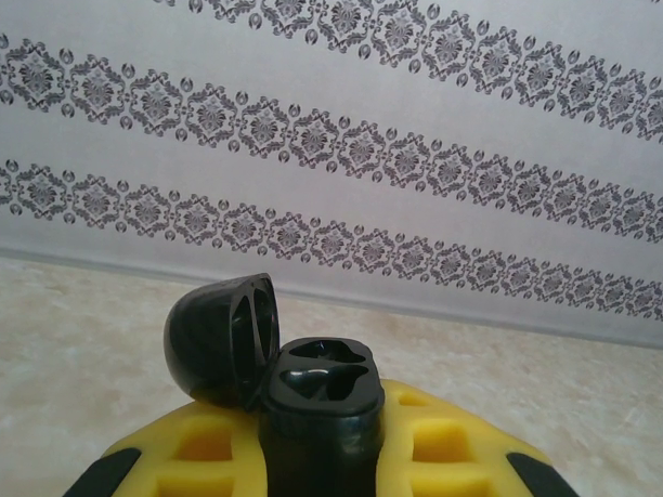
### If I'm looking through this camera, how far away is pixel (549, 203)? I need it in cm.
about 59.2 centimetres

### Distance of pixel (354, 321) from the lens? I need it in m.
about 0.561 metres

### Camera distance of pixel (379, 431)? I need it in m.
about 0.070 metres

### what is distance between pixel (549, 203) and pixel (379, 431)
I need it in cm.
about 60.5 centimetres

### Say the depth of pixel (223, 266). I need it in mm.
about 573 millimetres

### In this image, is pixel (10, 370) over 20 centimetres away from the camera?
yes

